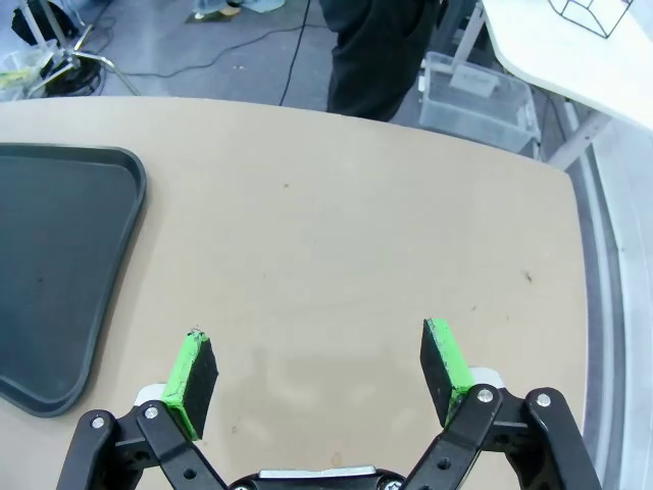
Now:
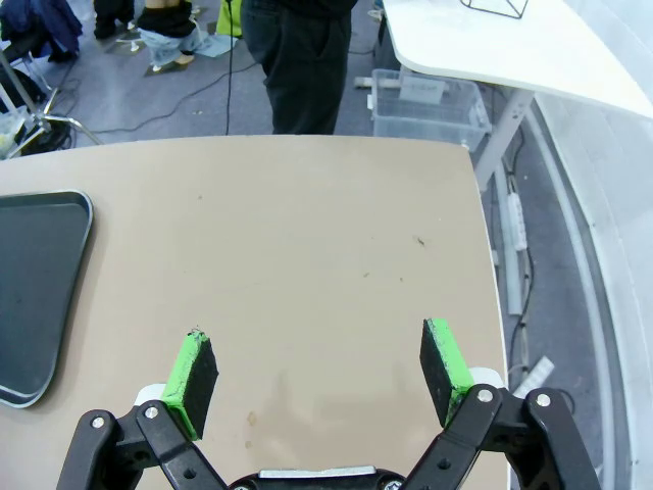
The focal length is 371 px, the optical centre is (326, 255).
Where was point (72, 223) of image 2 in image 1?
[117, 189]
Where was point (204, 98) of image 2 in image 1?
[247, 53]
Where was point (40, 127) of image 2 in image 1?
[69, 62]
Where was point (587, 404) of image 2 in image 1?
[587, 426]
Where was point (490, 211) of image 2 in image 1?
hidden
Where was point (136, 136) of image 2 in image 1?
[170, 83]
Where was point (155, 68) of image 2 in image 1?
[198, 16]
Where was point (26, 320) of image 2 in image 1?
[49, 305]
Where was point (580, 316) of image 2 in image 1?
[595, 338]
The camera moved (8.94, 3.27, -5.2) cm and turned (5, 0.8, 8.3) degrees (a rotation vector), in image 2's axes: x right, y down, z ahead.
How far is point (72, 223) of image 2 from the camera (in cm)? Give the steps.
Match in image 1: (117, 189)
Lens distortion: too large to triangulate
Depth by eye ~ 36.6 cm
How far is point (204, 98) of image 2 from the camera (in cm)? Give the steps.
Match in image 1: (247, 53)
Lens distortion: too large to triangulate
Depth by eye ~ 167.9 cm
